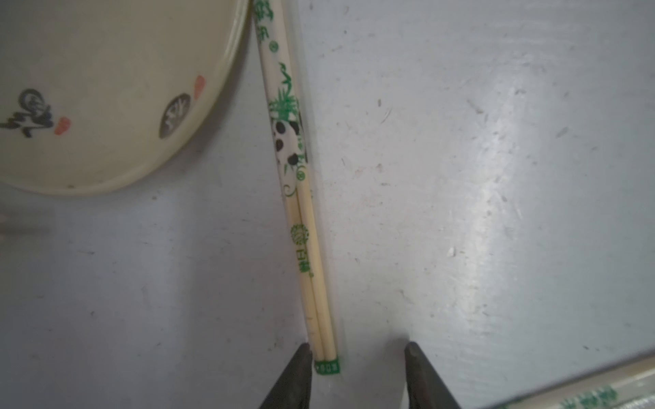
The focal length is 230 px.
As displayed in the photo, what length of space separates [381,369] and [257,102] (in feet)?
0.380

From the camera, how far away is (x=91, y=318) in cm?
11.5

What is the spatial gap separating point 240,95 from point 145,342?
12.0cm

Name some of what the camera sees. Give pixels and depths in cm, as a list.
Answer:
- cream plate (106, 89): 9.3 cm

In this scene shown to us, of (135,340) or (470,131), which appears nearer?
(470,131)

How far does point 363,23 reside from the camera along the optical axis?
8.2 centimetres

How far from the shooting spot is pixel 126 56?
91 mm

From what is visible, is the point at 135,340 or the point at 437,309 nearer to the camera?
the point at 437,309

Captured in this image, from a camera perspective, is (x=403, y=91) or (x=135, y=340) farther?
(x=135, y=340)

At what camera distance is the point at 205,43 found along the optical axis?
0.083m

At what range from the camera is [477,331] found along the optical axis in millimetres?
92

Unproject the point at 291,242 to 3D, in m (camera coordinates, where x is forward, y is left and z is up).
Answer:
(0.093, 0.023, -0.009)

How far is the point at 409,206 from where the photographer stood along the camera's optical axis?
0.291 feet

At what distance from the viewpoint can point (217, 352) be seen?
4.28 inches

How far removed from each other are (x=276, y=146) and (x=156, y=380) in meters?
0.127

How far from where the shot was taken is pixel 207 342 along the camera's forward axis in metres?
0.109

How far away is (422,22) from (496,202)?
6.5 cm

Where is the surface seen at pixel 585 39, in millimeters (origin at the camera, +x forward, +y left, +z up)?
(75, -78, 56)
